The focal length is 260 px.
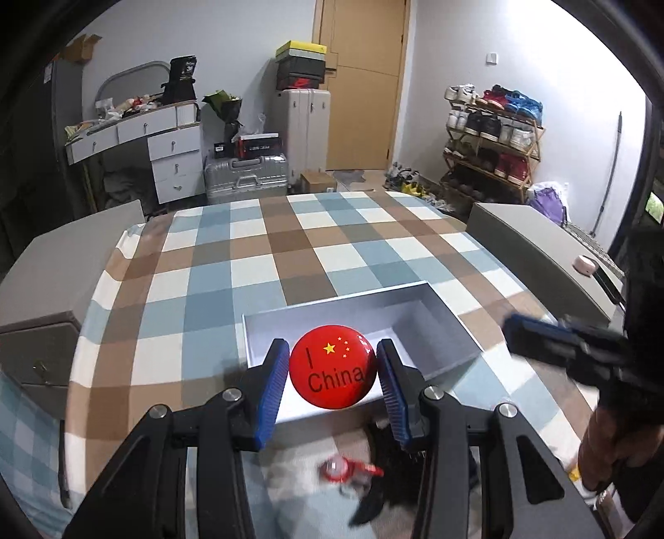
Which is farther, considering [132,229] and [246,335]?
[132,229]

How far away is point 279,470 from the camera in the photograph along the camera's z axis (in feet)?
0.516

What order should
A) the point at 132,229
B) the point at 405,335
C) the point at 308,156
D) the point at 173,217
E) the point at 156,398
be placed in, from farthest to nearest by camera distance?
the point at 308,156 → the point at 173,217 → the point at 132,229 → the point at 405,335 → the point at 156,398

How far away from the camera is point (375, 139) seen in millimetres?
2152

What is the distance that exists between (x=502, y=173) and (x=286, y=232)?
141.2cm

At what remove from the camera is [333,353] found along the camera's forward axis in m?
0.115

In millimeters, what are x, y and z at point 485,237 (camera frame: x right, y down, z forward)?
(359, -108, 516)

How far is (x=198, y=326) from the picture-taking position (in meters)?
0.259

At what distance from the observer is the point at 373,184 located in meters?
1.975

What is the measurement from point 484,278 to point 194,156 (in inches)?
63.26

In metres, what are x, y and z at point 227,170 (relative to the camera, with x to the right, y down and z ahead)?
(-0.569, -0.614, 1.205)

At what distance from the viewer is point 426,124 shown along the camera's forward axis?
6.045 feet

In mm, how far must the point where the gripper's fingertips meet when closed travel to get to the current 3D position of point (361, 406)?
53

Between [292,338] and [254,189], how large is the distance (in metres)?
1.300

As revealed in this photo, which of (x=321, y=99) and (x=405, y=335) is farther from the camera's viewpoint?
(x=321, y=99)

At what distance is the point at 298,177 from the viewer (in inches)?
62.76

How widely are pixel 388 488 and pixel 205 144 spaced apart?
194.5 centimetres

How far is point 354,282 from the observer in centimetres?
34.0

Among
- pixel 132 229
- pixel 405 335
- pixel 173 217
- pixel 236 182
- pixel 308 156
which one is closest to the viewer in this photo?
pixel 405 335

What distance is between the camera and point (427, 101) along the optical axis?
172.8cm

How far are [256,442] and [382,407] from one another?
129 mm

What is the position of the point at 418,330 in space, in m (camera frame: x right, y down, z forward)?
(0.094, 0.051, 0.266)

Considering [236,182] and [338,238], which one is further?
[236,182]

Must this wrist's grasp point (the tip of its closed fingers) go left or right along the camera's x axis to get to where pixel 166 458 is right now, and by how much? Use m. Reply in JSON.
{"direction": "left", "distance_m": 0.046}

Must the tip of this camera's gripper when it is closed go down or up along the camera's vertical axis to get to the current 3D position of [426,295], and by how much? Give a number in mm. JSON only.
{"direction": "up", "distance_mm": 22}

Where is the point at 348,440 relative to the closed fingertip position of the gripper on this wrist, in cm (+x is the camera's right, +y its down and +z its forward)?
(1.3, 9.5, 5.3)

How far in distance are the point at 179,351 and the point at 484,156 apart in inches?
69.09
